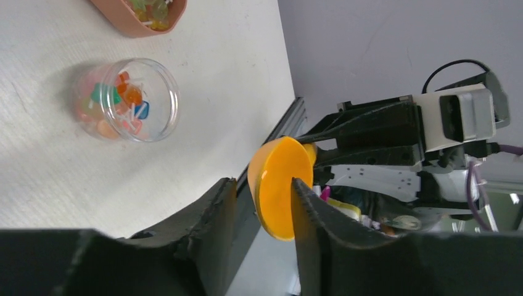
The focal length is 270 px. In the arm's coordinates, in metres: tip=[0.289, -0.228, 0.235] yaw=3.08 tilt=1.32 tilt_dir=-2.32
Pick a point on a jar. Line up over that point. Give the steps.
Jar: pixel (127, 92)
Spot straight below the gripper: (38, 168)
Offset right in the image ~ 0.065 m
Offset up in the image ~ 0.074 m
Image right, in the arm's axes = (cos(yaw), sin(yaw)) = (cos(3.08), sin(3.08)) = (-0.998, 0.062)
Image up, in the arm's axes = (-sin(yaw), cos(yaw)) = (-0.062, -0.998)
Move = offset right * image right + offset up * image up = 0.065 * (-0.998, 0.062) + 0.074 * (-0.062, -0.998) = (-0.069, -0.070) m
Goal = tip + move = (0.289, -0.228) + (-0.069, -0.070) = (0.220, -0.298) m
Length of the move = sqrt((-0.069)**2 + (-0.070)**2) = 0.098 m
Lined up already (within 0.02 m)? 0.098 >= 0.02, so no
